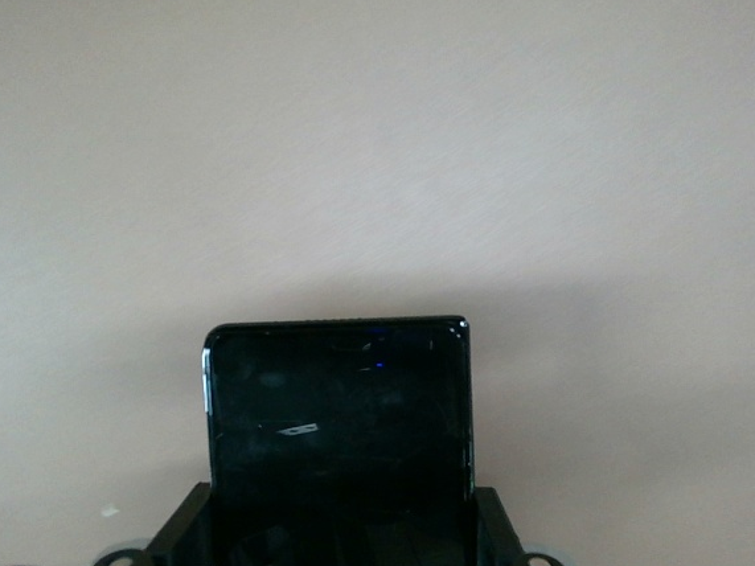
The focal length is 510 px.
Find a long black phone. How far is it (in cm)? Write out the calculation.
Position in the image: (340, 418)
Edges: (212, 478), (472, 468)
Size in the image = sqrt((472 - 212)^2 + (478 - 468)^2) = 260 px
Real size: about 6.9 cm
Depth = focal length * real size / size in the image = 510 * 6.9 / 260 = 13.5 cm
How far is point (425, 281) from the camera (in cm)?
19.5
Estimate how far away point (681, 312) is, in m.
0.191
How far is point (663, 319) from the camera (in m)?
0.192
